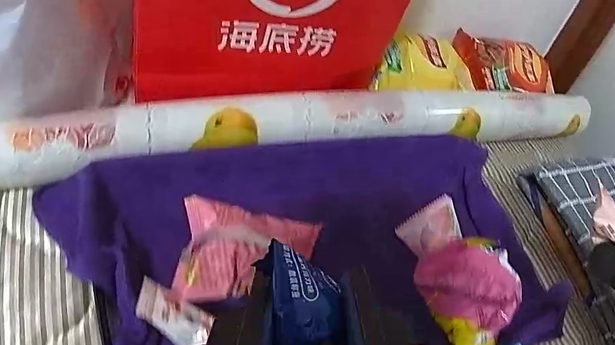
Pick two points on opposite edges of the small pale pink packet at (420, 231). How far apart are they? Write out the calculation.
Physical span ~ 4.9 cm
Endpoints: (402, 241), (455, 214)
Span in the image = sqrt((455 - 402)**2 + (241 - 214)**2) = 59 px
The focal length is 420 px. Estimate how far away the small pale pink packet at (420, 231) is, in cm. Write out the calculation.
Depth = focal length * physical span / span in the image = 420 * 4.9 / 59 = 34.9 cm
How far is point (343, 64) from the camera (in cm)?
36.7
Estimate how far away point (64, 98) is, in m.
0.27
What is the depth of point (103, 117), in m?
0.27
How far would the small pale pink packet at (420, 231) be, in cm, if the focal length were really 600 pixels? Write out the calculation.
Depth = focal length * physical span / span in the image = 600 * 4.9 / 59 = 49.8 cm
